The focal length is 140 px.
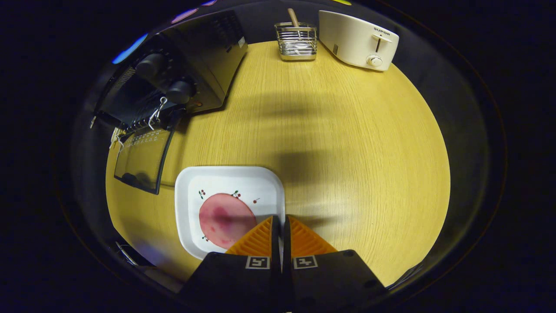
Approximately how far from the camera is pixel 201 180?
0.552 ft

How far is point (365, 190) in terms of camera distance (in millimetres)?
148

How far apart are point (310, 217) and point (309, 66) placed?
27.4 centimetres

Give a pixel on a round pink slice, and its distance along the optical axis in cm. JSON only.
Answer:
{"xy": [223, 219], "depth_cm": 15.0}

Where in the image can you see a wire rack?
(297, 41)

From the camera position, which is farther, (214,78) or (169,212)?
(169,212)

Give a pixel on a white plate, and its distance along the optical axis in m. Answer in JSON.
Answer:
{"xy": [191, 182], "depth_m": 0.169}

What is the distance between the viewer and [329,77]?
0.187m

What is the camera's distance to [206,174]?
6.58 inches

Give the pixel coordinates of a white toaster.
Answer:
(359, 39)

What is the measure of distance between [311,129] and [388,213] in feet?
0.541

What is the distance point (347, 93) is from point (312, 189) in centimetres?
17.1

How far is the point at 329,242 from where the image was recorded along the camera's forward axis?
0.137 metres

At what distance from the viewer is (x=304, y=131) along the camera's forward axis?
0.173 m

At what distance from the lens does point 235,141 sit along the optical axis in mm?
180

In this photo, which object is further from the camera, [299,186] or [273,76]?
[273,76]

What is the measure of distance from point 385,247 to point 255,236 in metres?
0.181

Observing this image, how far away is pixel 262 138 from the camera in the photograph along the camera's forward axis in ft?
0.581

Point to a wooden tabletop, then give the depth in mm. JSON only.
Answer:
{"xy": [347, 143], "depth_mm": 164}

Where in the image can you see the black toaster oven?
(195, 65)

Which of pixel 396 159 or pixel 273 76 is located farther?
pixel 273 76

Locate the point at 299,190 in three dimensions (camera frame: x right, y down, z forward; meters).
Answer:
(0.020, 0.037, 0.158)

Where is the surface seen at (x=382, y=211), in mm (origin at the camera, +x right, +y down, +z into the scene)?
(129, 71, 138)
